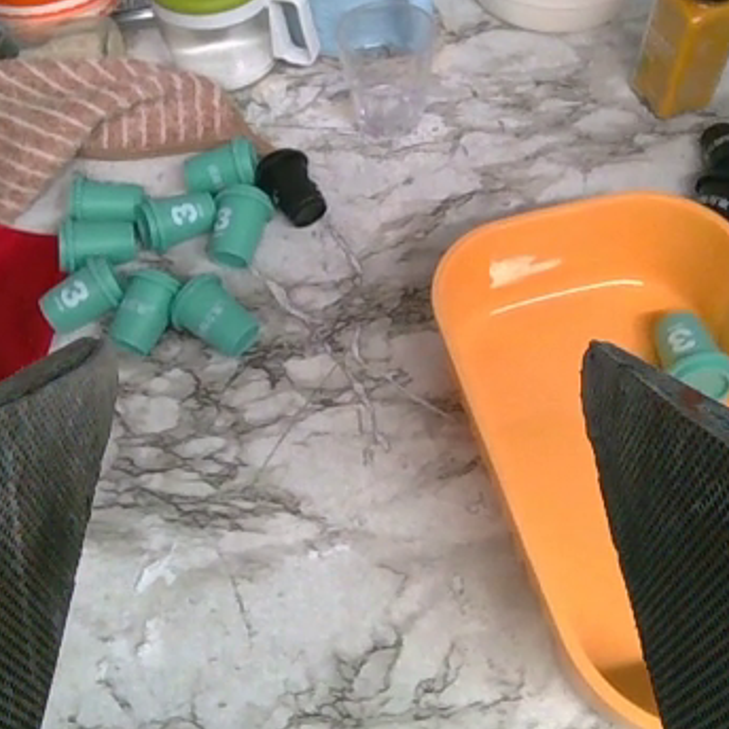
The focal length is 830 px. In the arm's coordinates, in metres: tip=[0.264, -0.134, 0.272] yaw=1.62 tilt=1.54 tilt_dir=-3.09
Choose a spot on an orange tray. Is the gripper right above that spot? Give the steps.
Orange tray: pixel (539, 285)
Going straight down, the gripper lands at: (357, 674)
Error right in the image ≈ 0.102 m
Error up in the image ≈ 0.194 m
Image right, in the arm's axes = (cos(yaw), sin(yaw)) = (cos(1.62), sin(1.62)) = (-0.049, 0.999)
Image up, in the arm's axes = (-sin(yaw), cos(yaw)) = (-0.999, -0.049)
Move = error right × image right + error up × image up = 0.102 × (-0.049, 0.999) + 0.194 × (-0.999, -0.049) = (-0.199, 0.092) m
Target = tip + move = (0.264, -0.134) + (-0.199, 0.092) = (0.065, -0.042) m
Distance to move = √((-0.199)² + 0.092²) = 0.219 m
Lined up (within 0.02 m)? 0.219 ≥ 0.02, so no
